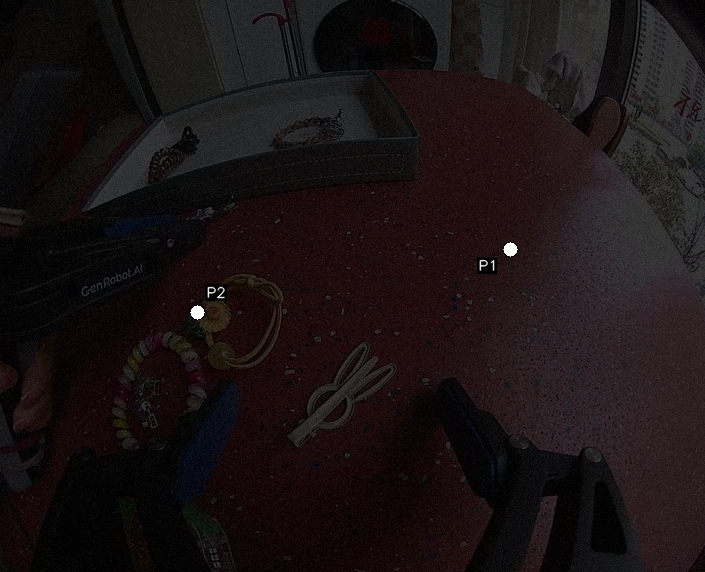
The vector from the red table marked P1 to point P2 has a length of 18.6 cm.
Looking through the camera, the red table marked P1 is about 16.4 cm away.
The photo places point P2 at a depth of 13.5 cm.
